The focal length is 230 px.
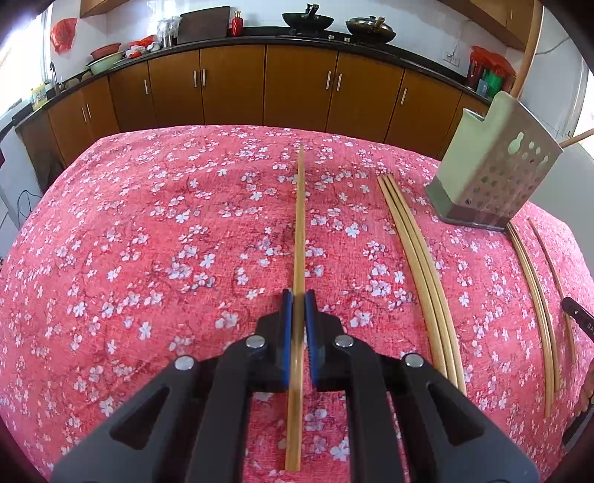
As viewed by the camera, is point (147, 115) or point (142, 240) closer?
point (142, 240)

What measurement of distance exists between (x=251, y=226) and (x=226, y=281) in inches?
1.78

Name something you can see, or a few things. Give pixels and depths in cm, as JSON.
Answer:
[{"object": "pink floral bench", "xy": [149, 242], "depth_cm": 14.1}]

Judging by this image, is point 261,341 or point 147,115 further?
point 147,115

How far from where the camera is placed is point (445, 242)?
0.559 feet

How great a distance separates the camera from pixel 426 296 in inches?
5.18

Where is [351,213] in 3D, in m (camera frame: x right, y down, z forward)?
(0.044, -0.023, 0.178)

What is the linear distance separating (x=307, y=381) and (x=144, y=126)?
1753mm

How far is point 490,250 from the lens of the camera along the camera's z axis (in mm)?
172

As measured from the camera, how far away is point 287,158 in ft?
0.720

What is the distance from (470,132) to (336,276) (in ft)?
0.570

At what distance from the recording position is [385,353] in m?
0.111

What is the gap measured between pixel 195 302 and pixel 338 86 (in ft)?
4.209

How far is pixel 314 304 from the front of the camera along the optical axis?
104mm

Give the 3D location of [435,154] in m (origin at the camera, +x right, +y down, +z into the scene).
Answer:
(0.943, -0.594, 1.248)

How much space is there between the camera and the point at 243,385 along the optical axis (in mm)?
55

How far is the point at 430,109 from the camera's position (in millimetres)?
1011

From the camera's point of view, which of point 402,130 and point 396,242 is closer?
point 396,242
